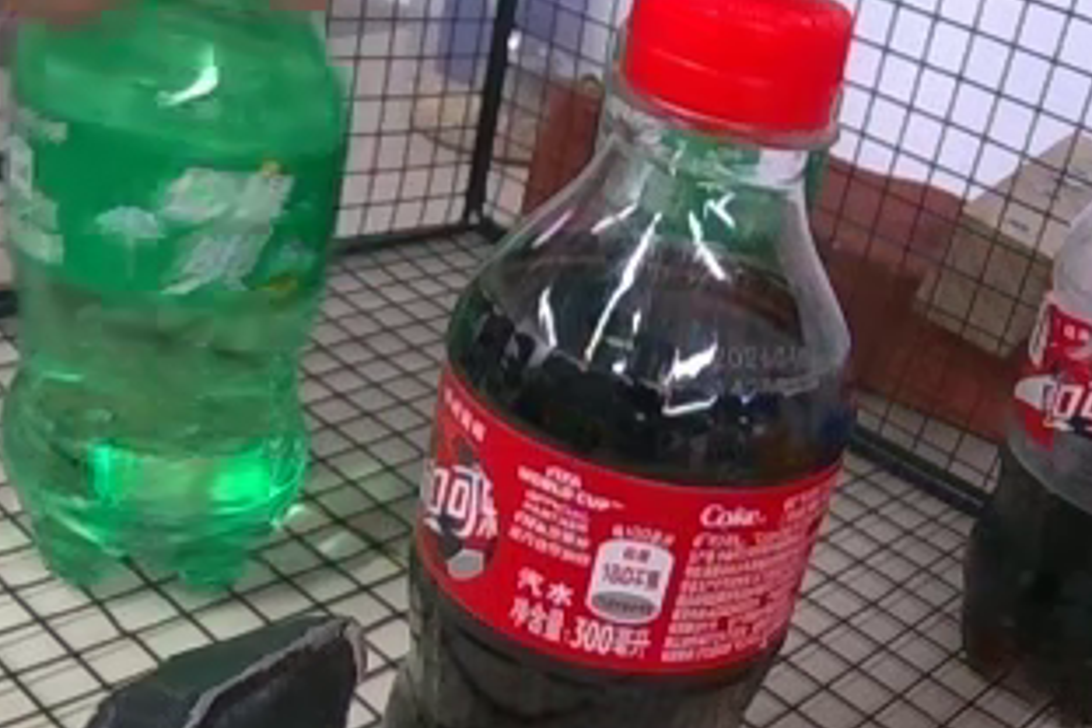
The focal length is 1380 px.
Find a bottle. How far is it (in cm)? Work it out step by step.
Location: (642, 393)
Opposite edges: (437, 420), (830, 488)
Size in the image = sqrt((830 - 437)^2 + (488 - 420)^2) = 399 px
True size ≈ 6.0 cm
Distance = focal length * true size / size in the image = 1380 * 6.0 / 399 = 20.8 cm
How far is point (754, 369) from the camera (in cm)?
19.7
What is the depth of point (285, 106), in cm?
25.8
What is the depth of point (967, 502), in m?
0.406
